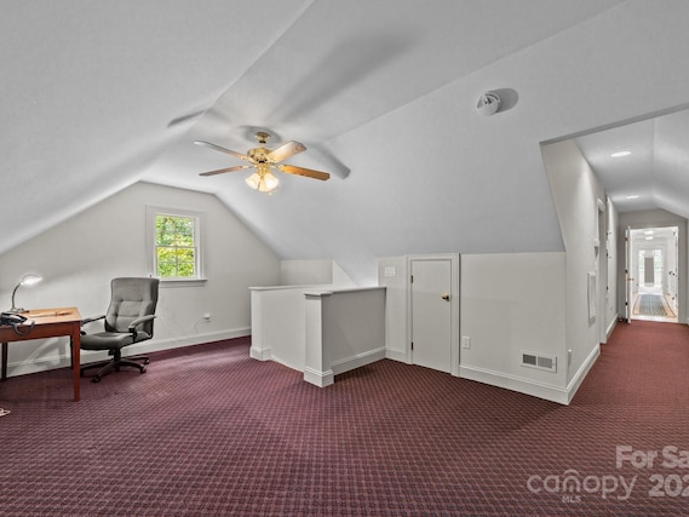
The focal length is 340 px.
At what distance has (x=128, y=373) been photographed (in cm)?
404

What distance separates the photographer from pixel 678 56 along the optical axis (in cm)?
164

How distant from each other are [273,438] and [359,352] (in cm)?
181

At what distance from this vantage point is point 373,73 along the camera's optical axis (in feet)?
7.20

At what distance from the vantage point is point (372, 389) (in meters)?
3.41

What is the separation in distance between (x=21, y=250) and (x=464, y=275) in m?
5.23

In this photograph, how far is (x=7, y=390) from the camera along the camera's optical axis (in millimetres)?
3510

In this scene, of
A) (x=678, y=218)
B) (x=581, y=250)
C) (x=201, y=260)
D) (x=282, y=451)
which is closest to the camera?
(x=282, y=451)

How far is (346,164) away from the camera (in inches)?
141

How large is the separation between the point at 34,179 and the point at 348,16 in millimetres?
2070

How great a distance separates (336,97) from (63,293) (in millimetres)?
4319

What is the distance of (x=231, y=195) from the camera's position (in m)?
5.40

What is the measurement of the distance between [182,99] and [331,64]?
927mm

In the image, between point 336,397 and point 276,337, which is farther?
point 276,337

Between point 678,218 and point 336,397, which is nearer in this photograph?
point 336,397

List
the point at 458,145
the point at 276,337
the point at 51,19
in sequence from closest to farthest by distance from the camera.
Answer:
the point at 51,19 < the point at 458,145 < the point at 276,337

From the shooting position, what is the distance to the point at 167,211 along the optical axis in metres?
5.27

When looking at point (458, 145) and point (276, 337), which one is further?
point (276, 337)

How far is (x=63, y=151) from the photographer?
6.24ft

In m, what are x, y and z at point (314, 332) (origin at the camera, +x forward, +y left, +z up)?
(3.67, 0.33, -0.81)

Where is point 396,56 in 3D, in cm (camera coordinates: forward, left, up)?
(201, -32, 122)

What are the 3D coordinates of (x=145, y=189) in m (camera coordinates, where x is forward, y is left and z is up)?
(5.04, 2.92, 1.02)

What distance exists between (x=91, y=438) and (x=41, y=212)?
6.46 feet
